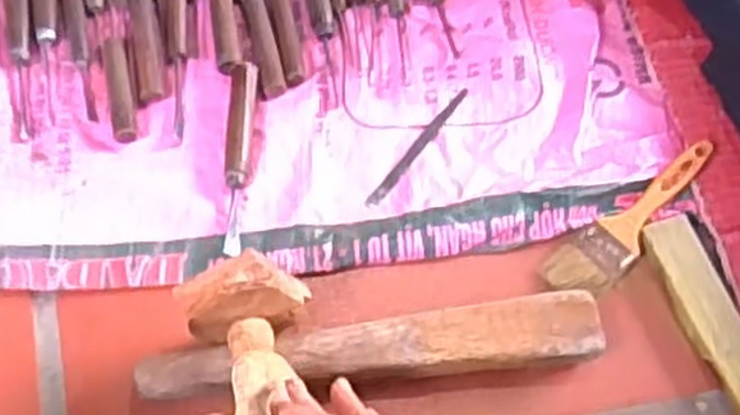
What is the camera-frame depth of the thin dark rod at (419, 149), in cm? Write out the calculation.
Edges: (467, 89), (368, 204)
Physical span across the view ≈ 12.5 cm
Span in pixels = sqrt((467 - 368)^2 + (204 - 89)^2) = 152 px
Focal length ≈ 930 px
Depth = focal length * physical span / span in pixels = 930 * 12.5 / 152 = 76.5 cm
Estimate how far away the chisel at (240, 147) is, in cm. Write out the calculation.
Edges: (246, 61), (231, 256)
Physical span across the view ≈ 15.5 cm
Span in pixels = sqrt((246 - 231)^2 + (256 - 61)^2) = 196 px
Depth = focal length * physical span / span in pixels = 930 * 15.5 / 196 = 73.5 cm
